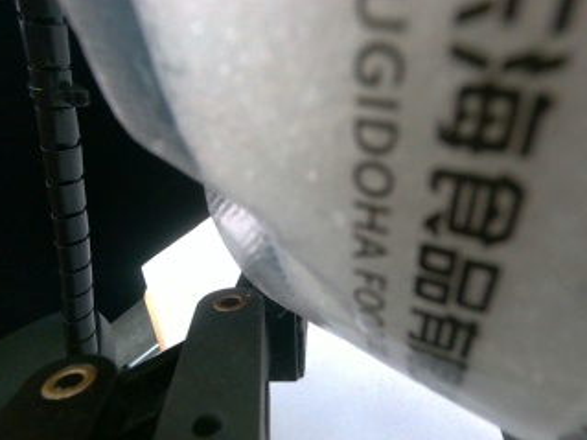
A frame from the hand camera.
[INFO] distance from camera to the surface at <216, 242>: 38.0 centimeters
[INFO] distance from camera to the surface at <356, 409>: 21.7 centimeters
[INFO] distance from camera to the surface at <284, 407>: 23.7 centimeters
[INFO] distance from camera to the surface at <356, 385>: 22.6 centimeters
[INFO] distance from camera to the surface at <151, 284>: 38.5 centimeters
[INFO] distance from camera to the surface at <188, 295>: 34.7 centimeters
